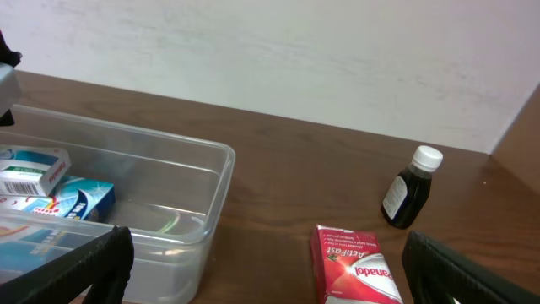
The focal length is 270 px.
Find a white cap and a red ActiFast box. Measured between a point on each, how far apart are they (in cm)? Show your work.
White cap: pixel (428, 156), depth ≈ 32.6 cm
Red ActiFast box: pixel (353, 275), depth ≈ 24.8 cm
Offset in the image plane ≈ 15.7 cm
Depth offset = 32.6 − 24.8 = 7.8 cm
Straight-line distance = √(offset in the image plane² + depth offset²) = √(15.7² + 7.8²) = 17.5 cm
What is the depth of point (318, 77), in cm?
56.8
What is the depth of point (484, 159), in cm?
61.8
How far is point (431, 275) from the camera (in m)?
0.079
